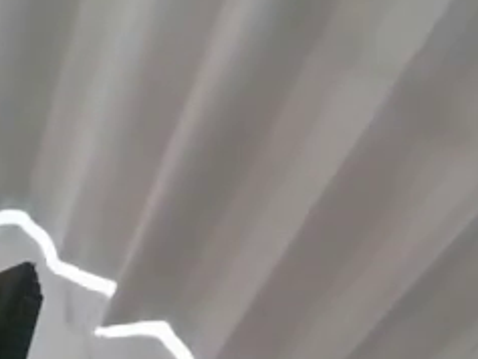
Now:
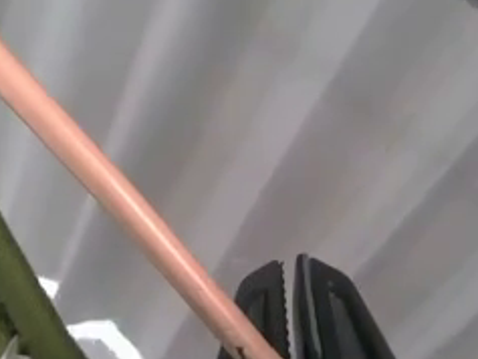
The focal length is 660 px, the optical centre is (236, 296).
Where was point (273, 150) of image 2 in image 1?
[337, 150]
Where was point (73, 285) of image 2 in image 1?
[132, 283]
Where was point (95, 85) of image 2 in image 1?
[161, 85]
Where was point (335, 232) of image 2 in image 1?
[398, 234]
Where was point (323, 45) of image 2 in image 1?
[393, 44]
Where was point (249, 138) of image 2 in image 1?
[313, 138]
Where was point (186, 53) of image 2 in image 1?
[253, 53]
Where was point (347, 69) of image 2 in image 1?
[417, 69]
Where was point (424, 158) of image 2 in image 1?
out of view
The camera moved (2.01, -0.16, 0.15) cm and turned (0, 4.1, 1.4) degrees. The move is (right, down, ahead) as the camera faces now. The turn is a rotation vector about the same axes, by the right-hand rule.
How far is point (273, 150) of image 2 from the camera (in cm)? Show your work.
In image 1: (337, 150)
Lens distortion: small
Corrected for the turn = (337, 150) rotated by (0, -4.1, -1.4) degrees = (286, 149)
Shift in x = 286 - 273 = 13 px
Pixels from centre = 286 - 236 = 50 px
Depth = (focal length * move right - pixels from centre * move ahead) / shift = (660 * 2.01 - 50 * 0.15) / 13 = (1326.6 - 7.5) / 13 = 1319.1 / 13 = 101.5 cm
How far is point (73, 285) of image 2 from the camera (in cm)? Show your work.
In image 1: (132, 283)
Lens distortion: small
Corrected for the turn = (132, 283) rotated by (0, -4.1, -1.4) degrees = (83, 286)
Shift in x = 83 - 73 = 10 px
Pixels from centre = 83 - 236 = -153 px
Depth = (focal length * move right - pixels from centre * move ahead) / shift = (660 * 2.01 - (-153) * 0.15) / 10 = (1326.6 - (-22.95)) / 10 = 1349.55 / 10 = 135.0 cm
